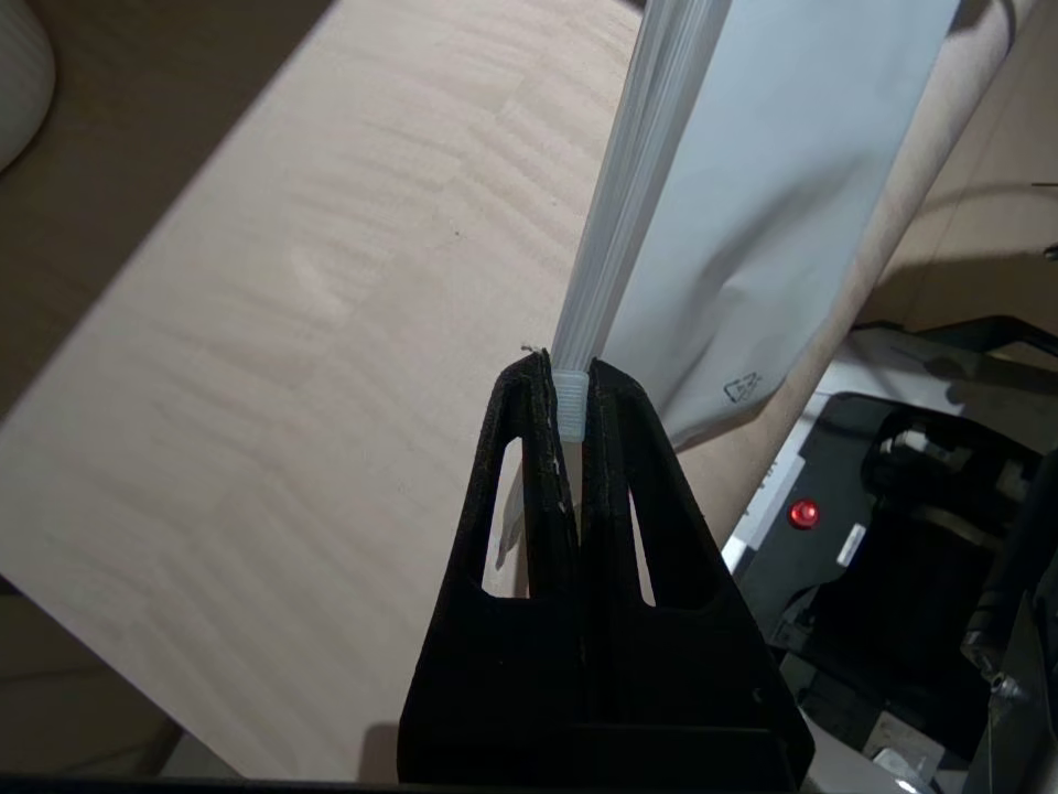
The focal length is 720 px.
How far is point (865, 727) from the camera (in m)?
0.665
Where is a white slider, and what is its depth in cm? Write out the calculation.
Position in the image: (574, 406)
Opposite edges: (570, 369), (570, 442)
Apparent span = 442 - 369 = 73 px
Actual span ≈ 1.2 cm
Depth = focal length × actual span / apparent span = 720 × 1.2 / 73 = 11.8 cm
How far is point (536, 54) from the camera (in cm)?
23.9
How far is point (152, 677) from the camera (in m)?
0.201
